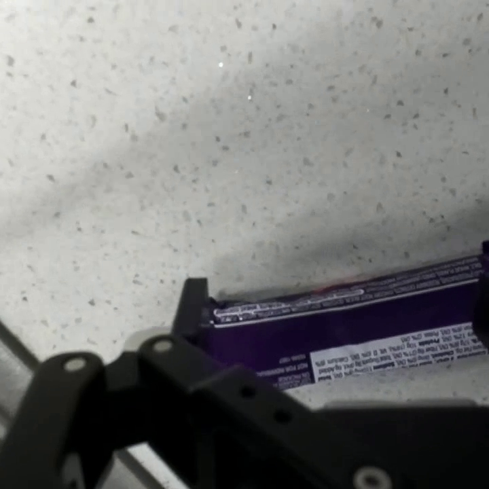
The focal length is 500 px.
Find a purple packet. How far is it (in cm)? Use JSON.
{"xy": [353, 322], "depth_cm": 19.1}
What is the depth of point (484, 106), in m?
0.18
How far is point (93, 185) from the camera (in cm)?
18.6
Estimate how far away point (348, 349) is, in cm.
19.5
